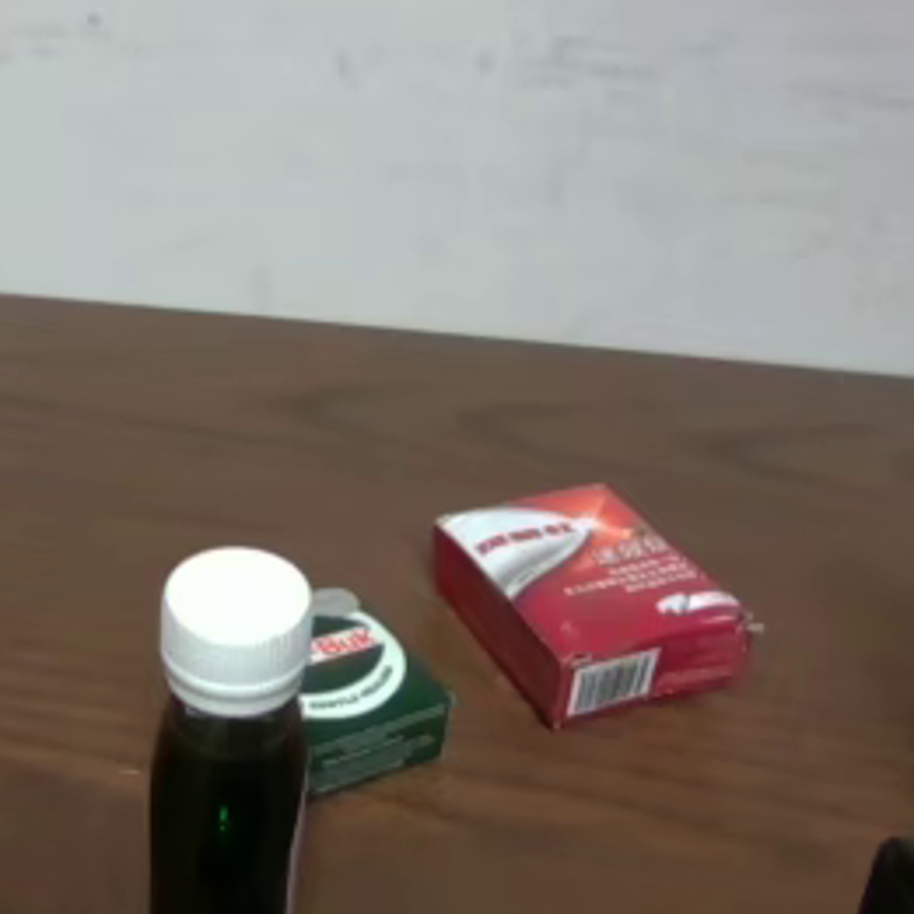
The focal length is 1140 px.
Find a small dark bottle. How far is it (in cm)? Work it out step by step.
Pixel: (232, 607)
Opposite edges: (151, 787), (302, 791)
Apparent size = sqrt((302 - 151)^2 + (791 - 787)^2) = 151 px
Physical size ≈ 3.0 cm
Depth = focal length * physical size / apparent size = 1140 * 3.0 / 151 = 22.6 cm
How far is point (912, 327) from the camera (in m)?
0.59
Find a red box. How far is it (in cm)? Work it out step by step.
Pixel: (600, 614)
Opposite edges: (474, 629), (701, 571)
Apparent size = sqrt((701 - 474)^2 + (629 - 571)^2) = 234 px
Physical size ≈ 7.6 cm
Depth = focal length * physical size / apparent size = 1140 * 7.6 / 234 = 37.0 cm
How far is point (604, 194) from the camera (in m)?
0.56
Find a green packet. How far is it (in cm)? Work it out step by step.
Pixel: (372, 702)
Opposite edges: (367, 615), (383, 772)
Apparent size = sqrt((383 - 367)^2 + (772 - 615)^2) = 158 px
Physical size ≈ 4.7 cm
Depth = focal length * physical size / apparent size = 1140 * 4.7 / 158 = 33.9 cm
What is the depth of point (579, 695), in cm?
34.8
